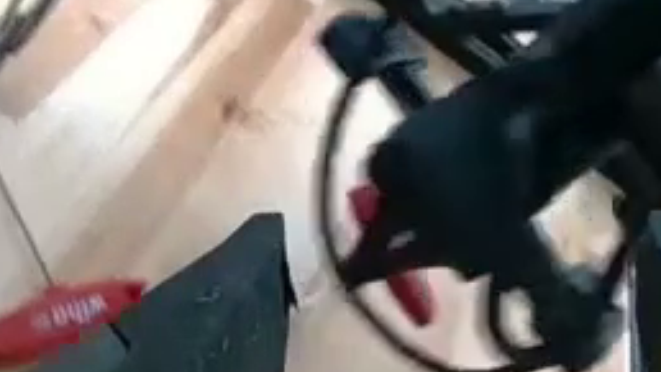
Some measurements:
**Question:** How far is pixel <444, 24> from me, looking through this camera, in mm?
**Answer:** The camera is separated from pixel <444, 24> by 686 mm.

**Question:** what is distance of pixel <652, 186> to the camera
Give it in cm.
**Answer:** The z-distance from the camera to pixel <652, 186> is 26.7 cm.

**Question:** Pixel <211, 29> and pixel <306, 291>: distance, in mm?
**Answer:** The straight-line distance between pixel <211, 29> and pixel <306, 291> is 194 mm.

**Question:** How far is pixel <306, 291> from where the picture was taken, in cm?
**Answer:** Pixel <306, 291> has a depth from the camera of 45.4 cm.

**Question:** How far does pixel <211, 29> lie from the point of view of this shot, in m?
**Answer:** Relative to the camera, pixel <211, 29> sits at a depth of 0.546 m.

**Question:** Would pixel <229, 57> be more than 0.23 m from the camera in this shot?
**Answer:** Yes.

